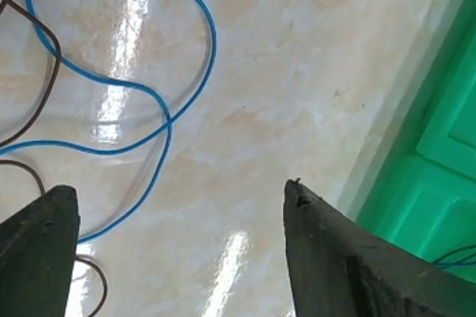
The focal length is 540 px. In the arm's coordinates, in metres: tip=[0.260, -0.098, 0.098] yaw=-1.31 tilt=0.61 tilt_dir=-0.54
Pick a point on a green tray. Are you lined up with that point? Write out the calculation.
Green tray: at (424, 209)
Going straight down, the gripper lands at: (85, 92)
Offset right in the picture ≈ 0.173 m
Offset up in the picture ≈ -0.086 m
Picture right, in the arm's axes = (cos(yaw), sin(yaw)) = (cos(-1.31), sin(-1.31)) = (0.258, -0.966)
Picture up, in the arm's axes = (-sin(yaw), cos(yaw)) = (0.966, 0.258)
Move = offset right * picture right + offset up * picture up = 0.173 * (0.258, -0.966) + (-0.086) * (0.966, 0.258) = (-0.038, -0.189) m
Goal = tip + move = (0.260, -0.098) + (-0.038, -0.189) = (0.222, -0.287) m
Distance to move = sqrt((-0.038)^2 + (-0.189)^2) = 0.193 m
Lined up (within 0.02 m)? 0.193 >= 0.02, so no
